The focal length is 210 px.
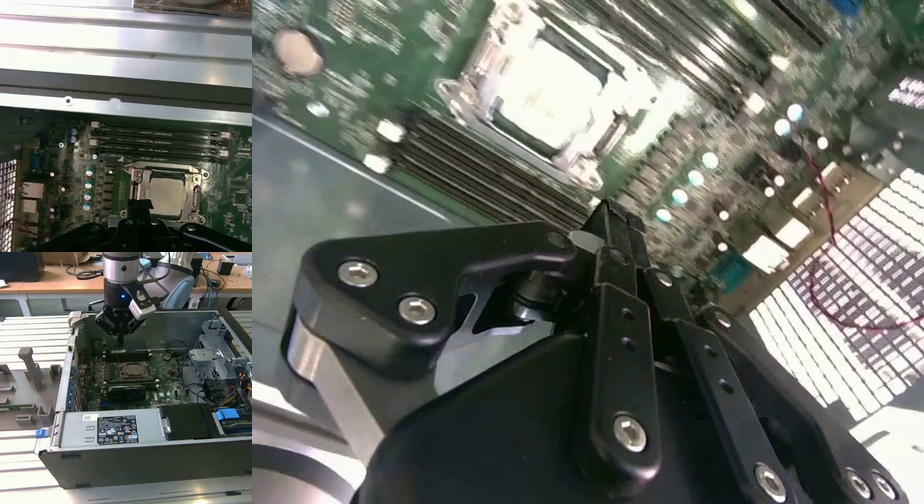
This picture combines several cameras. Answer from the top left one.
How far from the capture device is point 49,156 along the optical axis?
0.256 m

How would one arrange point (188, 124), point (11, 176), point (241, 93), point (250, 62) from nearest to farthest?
point (241, 93) < point (11, 176) < point (188, 124) < point (250, 62)

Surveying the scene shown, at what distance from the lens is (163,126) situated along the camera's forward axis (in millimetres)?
253

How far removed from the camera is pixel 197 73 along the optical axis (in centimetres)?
28.0

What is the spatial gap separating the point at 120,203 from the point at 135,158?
0.059 m

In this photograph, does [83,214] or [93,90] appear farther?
[83,214]

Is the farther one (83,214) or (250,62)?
(250,62)

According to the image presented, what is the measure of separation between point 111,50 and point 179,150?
159 millimetres

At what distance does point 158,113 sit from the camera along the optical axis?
103mm

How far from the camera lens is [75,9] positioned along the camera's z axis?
0.276m

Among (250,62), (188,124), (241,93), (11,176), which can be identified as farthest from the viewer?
(250,62)

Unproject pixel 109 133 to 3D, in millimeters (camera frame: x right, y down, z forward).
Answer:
(-21, 9, 253)

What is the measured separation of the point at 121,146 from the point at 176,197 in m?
0.089

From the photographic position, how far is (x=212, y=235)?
0.101 metres

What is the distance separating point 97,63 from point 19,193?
0.603ft

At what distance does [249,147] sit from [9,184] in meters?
0.274

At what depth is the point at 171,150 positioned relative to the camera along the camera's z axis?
252 mm

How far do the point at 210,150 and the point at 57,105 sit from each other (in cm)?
20.2

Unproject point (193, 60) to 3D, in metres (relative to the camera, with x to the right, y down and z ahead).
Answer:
(0.092, -0.089, 0.281)

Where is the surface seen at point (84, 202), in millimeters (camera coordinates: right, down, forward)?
(-51, 95, 254)

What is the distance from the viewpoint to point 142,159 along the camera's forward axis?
0.830 feet

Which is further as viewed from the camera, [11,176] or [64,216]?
[64,216]

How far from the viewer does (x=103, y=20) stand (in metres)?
0.279
